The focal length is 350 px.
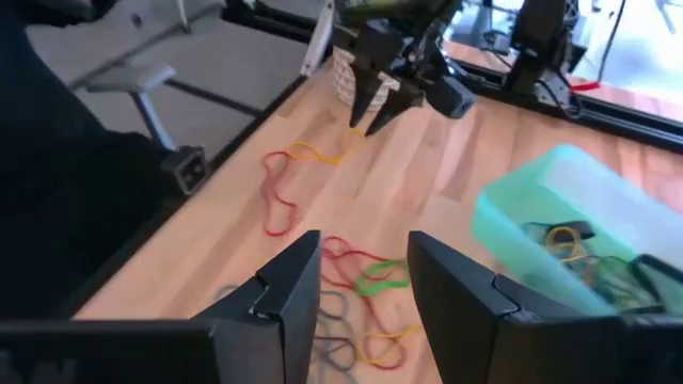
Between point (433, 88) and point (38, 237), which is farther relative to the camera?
point (38, 237)

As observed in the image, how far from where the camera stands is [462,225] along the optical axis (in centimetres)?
44.0

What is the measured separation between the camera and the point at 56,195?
0.59 metres

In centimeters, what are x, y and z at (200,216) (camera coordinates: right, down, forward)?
(-16.9, 3.1, 42.0)

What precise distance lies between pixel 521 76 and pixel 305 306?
657 millimetres

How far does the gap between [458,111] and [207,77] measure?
2011 millimetres

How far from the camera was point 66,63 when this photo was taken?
2059mm

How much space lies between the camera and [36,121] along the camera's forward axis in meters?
0.60

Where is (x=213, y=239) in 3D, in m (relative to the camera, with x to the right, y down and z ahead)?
(-0.145, 0.057, 0.400)

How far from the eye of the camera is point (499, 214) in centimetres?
37.7

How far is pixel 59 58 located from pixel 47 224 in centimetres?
215.2

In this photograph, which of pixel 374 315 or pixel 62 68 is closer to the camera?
pixel 374 315

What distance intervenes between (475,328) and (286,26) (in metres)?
0.78

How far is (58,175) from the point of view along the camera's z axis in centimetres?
61.4

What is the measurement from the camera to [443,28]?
0.38m

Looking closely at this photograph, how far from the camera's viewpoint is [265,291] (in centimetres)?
6.7

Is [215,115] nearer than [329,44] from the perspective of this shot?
No
